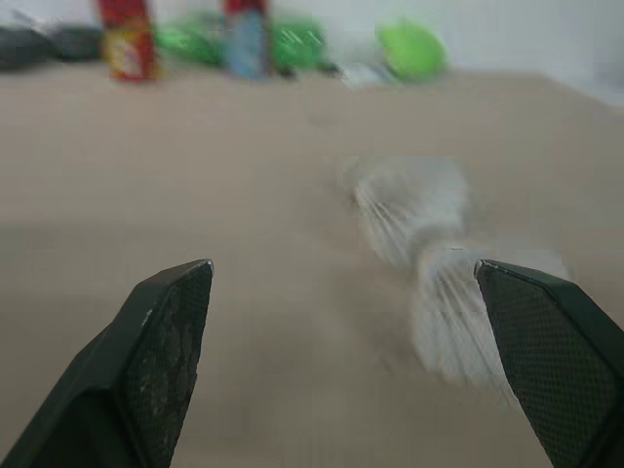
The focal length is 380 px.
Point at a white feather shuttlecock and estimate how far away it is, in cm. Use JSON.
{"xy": [410, 199], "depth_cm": 21.5}
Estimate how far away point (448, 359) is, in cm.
15.0
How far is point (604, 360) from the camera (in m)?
0.059
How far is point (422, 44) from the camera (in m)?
0.542
